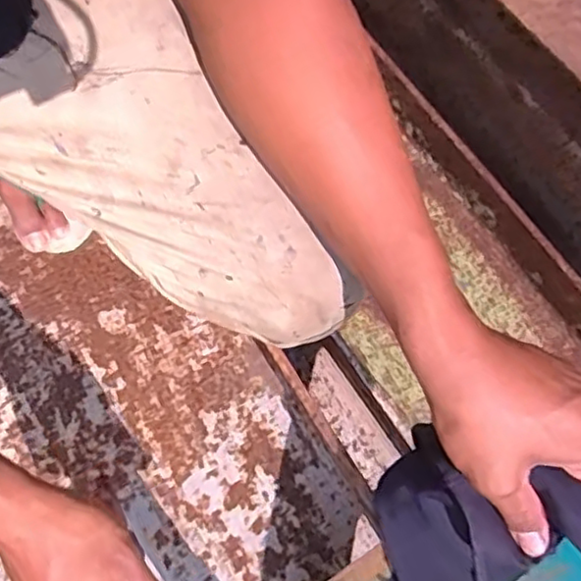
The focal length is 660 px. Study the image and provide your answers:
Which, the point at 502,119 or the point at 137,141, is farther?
the point at 502,119

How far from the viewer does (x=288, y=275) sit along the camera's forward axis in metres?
0.400

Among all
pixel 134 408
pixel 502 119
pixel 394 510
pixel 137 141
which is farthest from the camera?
pixel 502 119

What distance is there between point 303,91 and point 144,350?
0.344m

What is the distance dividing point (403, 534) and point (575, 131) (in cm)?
54.2

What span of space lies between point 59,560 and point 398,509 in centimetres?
20.8

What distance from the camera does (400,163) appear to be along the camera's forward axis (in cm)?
35.3

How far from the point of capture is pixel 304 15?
338 millimetres

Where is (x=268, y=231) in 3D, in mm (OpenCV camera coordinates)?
(-14, -36, 393)

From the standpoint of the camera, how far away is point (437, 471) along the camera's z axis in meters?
0.390

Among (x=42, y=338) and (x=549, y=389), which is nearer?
(x=549, y=389)

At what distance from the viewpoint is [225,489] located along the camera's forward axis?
572 millimetres

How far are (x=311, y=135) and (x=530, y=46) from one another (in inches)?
21.03

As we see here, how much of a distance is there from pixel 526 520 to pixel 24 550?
28.5 cm

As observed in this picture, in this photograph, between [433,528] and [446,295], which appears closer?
[446,295]

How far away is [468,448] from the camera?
1.130ft

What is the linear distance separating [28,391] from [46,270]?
120 millimetres

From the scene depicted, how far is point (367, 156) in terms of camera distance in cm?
34.8

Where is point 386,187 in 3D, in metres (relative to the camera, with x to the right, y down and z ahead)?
(0.050, -0.055, 0.349)

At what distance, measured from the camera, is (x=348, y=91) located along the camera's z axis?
13.58 inches

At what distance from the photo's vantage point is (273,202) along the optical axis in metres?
0.391

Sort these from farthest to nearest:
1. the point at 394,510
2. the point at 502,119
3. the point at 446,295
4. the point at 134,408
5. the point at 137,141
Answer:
1. the point at 502,119
2. the point at 134,408
3. the point at 394,510
4. the point at 137,141
5. the point at 446,295

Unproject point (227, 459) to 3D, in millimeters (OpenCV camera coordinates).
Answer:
(-56, 148, 579)
